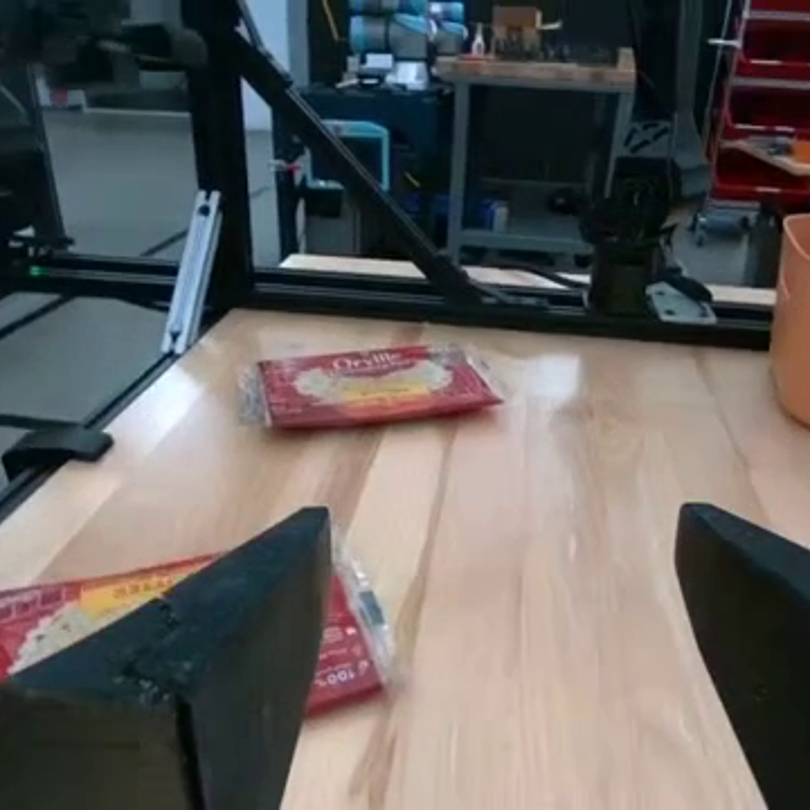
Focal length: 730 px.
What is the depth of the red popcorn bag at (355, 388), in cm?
51.7
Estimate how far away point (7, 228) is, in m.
0.68
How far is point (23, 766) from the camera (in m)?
0.04
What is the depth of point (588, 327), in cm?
64.0
